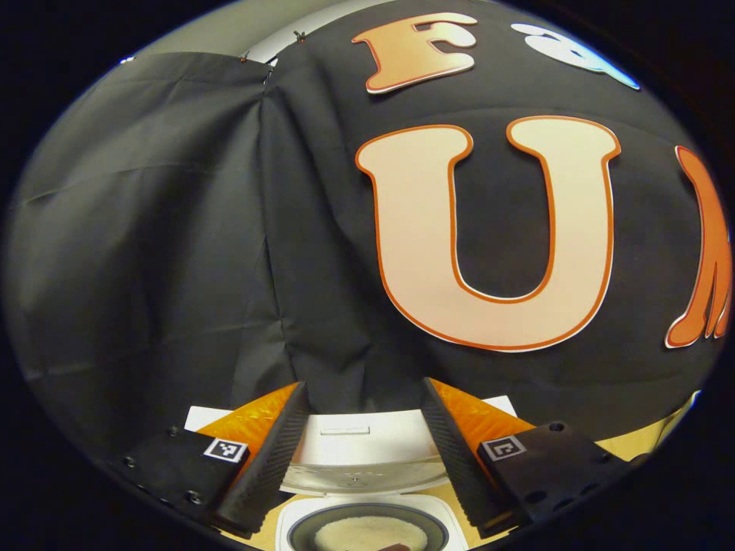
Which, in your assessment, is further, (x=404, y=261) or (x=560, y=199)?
(x=404, y=261)

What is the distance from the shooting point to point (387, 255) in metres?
0.343

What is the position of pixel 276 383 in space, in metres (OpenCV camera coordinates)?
(-0.201, 0.272, 0.470)

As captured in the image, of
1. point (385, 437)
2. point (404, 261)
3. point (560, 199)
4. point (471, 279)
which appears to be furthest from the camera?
point (404, 261)

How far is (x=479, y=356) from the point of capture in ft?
0.914

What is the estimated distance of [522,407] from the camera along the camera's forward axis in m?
0.259

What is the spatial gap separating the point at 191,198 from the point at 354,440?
0.530 m

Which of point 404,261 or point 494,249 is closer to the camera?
point 494,249

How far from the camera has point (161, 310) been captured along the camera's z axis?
0.341 m

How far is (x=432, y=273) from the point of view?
302 millimetres

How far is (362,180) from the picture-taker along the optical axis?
0.363 metres

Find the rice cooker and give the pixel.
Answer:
(370,528)

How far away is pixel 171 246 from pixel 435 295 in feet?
1.562

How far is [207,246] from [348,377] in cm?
46.5

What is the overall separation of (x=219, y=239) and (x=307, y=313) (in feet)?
0.843

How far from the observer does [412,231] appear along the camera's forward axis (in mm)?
308

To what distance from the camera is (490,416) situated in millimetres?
89

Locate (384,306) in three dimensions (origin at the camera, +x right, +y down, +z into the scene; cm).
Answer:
(2.9, 5.9, 40.4)
